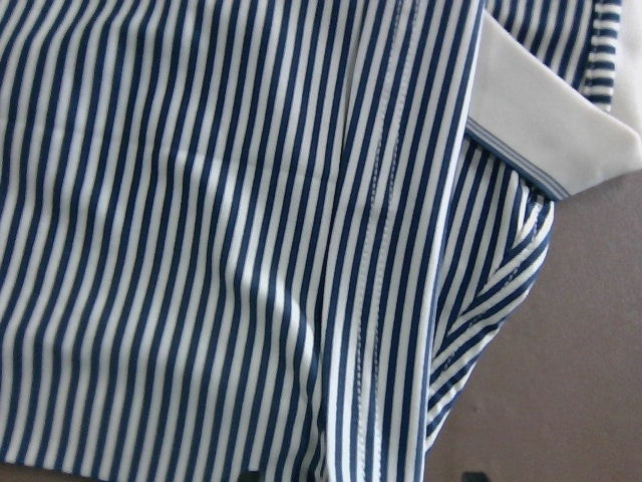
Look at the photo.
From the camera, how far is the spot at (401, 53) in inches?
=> 7.0 inches
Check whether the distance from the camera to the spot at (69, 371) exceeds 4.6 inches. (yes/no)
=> yes
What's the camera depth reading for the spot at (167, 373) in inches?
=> 6.4 inches
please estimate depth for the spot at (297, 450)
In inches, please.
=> 6.6 inches
